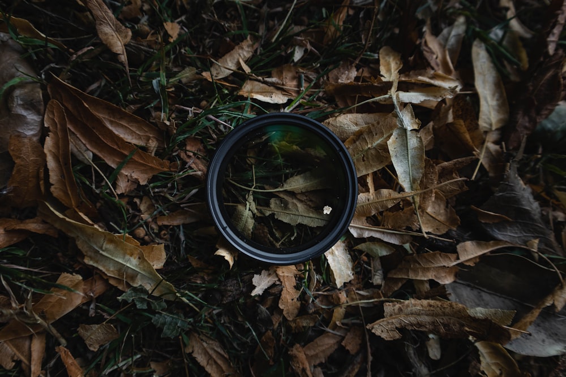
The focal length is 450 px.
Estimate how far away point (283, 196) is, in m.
0.249
